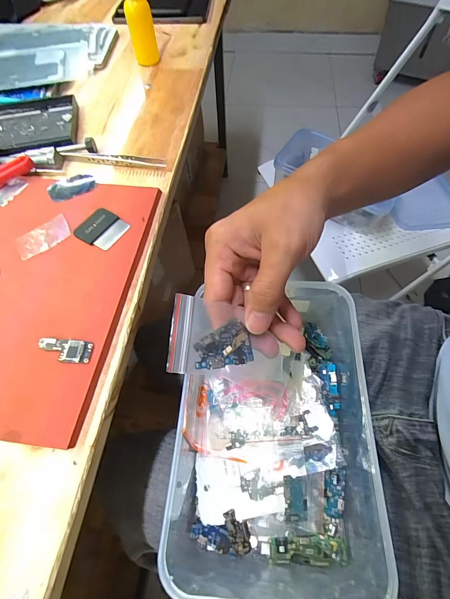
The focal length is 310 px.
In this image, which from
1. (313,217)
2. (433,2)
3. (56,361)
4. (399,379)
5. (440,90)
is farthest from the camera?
(433,2)

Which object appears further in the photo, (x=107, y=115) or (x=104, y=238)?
(x=107, y=115)

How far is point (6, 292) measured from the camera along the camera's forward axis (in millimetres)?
262

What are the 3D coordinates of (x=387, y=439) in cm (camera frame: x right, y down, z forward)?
(16.3, 13.9, 30.9)

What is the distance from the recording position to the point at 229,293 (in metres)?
0.21

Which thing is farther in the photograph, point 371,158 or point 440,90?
point 440,90

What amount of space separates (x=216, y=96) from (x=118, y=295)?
3.030 feet

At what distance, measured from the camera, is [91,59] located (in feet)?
1.41

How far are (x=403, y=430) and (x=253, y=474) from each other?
6.08 inches

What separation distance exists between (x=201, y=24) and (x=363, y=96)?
1.36m

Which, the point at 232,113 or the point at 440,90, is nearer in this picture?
the point at 440,90

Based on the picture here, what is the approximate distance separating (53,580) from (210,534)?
0.13 m

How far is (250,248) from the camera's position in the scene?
20.9cm

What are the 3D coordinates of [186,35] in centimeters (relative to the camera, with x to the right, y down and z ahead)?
(-6.1, -41.9, 47.2)

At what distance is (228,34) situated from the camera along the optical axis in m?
1.48

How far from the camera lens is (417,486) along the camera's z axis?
0.29 metres

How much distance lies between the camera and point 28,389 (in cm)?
22.6

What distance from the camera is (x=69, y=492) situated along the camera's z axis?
0.664 ft

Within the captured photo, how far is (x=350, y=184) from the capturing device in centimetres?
23.6

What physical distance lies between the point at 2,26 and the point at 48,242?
16.14 inches

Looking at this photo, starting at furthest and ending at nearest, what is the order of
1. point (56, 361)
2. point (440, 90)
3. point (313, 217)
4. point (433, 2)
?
point (433, 2) → point (440, 90) → point (56, 361) → point (313, 217)

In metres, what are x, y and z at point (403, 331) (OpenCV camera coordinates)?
(0.217, 0.038, 0.370)

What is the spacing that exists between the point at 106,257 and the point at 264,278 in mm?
157
